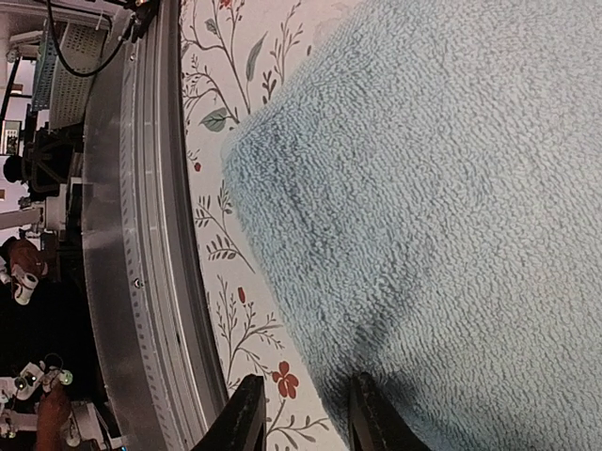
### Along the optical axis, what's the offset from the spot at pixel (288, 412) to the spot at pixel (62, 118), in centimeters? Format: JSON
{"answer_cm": 52.4}

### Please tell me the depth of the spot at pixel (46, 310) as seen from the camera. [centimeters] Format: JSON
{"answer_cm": 69.6}

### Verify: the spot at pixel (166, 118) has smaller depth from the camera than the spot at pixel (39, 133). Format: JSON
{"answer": true}

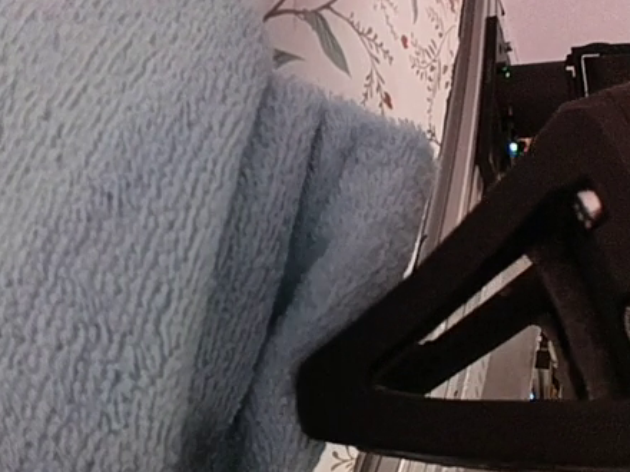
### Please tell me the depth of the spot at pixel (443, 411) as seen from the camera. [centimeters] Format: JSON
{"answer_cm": 7.5}

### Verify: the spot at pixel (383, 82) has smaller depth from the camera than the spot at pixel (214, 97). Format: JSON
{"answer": false}

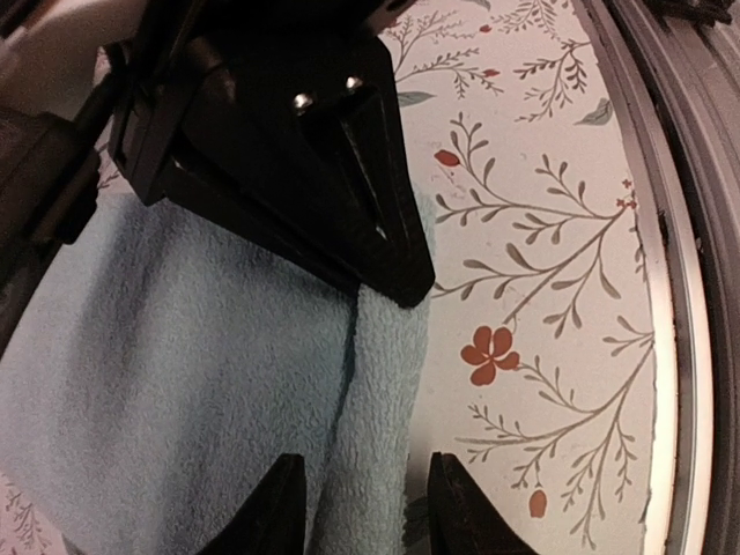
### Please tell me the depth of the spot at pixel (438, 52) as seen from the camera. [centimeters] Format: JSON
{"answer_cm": 18.4}

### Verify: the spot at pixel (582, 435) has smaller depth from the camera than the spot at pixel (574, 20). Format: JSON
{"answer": true}

